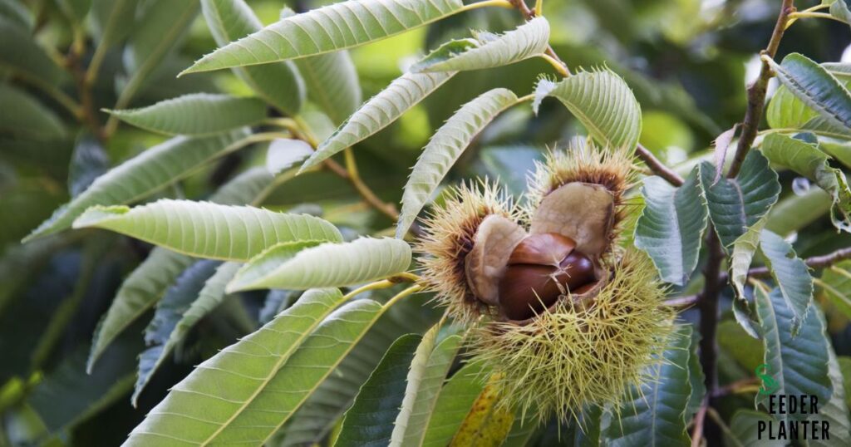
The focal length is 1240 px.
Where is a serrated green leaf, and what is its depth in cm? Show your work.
Pixel: (209, 228)
Opposite edges: (76, 219), (340, 235)
Apparent span = √((340 − 76)² + (235 − 219)²) = 264 px
Physical span ≈ 7.3 cm
Depth = focal length × physical span ÷ apparent span = 1240 × 7.3 ÷ 264 = 34.3 cm
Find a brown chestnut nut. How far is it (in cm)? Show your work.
Pixel: (541, 274)
Opposite edges: (500, 305), (577, 251)
Apparent span = √((577 − 500)² + (305 − 251)²) = 94 px
Physical span ≈ 2.8 cm
Depth = focal length × physical span ÷ apparent span = 1240 × 2.8 ÷ 94 = 36.9 cm
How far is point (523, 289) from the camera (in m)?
0.373
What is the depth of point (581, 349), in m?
0.355
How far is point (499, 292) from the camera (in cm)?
37.9
